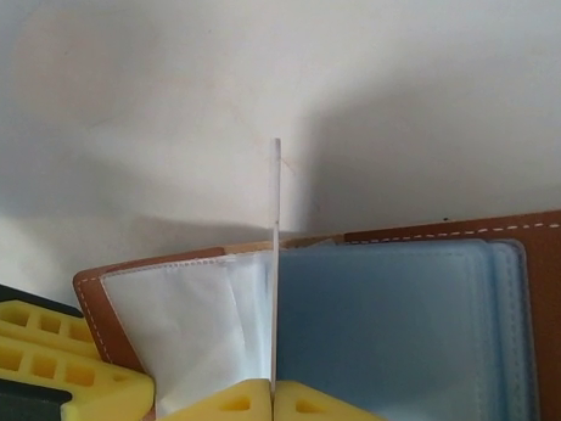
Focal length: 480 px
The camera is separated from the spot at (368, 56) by 12.7 cm.
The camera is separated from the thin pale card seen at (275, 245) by 12.0 cm.
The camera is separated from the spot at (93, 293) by 15.9 cm.
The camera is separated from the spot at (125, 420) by 15.7 cm.
